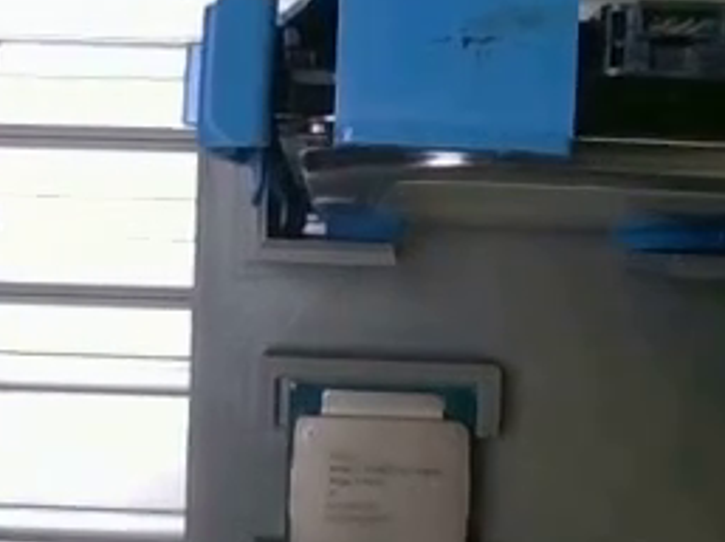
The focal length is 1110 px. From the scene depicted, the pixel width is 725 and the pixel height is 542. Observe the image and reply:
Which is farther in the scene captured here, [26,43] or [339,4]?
[26,43]

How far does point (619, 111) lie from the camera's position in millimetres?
128

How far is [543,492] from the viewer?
0.277 m

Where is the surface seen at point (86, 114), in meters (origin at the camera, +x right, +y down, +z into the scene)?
(-0.071, -0.040, 0.281)

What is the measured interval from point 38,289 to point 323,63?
17.3 centimetres

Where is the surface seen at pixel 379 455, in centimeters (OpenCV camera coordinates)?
(0.4, 4.4, 26.5)

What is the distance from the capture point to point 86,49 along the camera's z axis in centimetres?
28.1

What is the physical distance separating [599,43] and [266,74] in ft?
0.129

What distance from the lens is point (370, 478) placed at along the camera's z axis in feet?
0.867

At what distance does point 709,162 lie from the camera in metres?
0.130

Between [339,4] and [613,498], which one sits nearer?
[339,4]

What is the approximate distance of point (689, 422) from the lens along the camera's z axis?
27.7 cm

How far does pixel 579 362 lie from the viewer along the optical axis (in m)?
0.276

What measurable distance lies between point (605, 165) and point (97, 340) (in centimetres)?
18.4

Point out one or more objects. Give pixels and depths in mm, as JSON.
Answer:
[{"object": "cpu", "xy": [379, 489], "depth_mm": 264}]

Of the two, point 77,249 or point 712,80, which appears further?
point 77,249

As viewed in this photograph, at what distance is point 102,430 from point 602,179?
7.08 inches

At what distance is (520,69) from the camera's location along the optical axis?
0.120m
